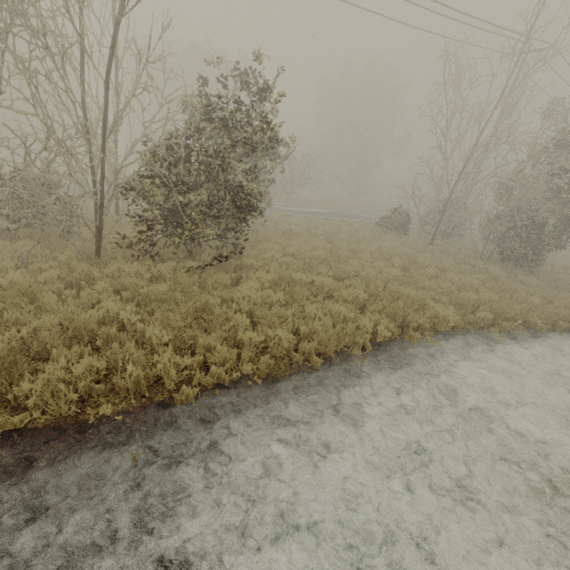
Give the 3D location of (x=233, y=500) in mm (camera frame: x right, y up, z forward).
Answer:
(-580, -2437, 3229)

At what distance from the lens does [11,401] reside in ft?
11.9

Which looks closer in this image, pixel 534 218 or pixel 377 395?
pixel 377 395

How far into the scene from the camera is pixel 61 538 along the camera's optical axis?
105 inches

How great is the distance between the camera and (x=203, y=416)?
13.3ft

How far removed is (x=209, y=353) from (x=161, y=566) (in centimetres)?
259

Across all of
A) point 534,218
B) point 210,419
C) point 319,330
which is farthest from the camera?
point 534,218

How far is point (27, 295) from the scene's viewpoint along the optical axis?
17.4ft

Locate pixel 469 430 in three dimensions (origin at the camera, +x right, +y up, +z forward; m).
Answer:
(3.12, -2.46, 4.81)

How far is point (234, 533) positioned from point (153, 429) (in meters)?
1.60

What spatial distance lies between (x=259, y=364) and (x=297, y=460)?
171 centimetres

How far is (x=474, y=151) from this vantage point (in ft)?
51.1

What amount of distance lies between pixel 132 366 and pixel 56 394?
2.91 ft

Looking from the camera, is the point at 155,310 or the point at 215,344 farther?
the point at 155,310

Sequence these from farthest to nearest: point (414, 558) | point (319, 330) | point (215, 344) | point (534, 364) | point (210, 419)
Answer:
point (534, 364), point (319, 330), point (215, 344), point (210, 419), point (414, 558)

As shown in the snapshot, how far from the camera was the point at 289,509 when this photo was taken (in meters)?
3.23

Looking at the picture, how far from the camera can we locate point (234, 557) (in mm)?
2789

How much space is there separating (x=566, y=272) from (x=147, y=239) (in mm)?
19717

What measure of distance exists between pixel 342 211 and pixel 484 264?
15.0m

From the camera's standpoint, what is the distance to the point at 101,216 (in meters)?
7.02

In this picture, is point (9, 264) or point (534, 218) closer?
point (9, 264)
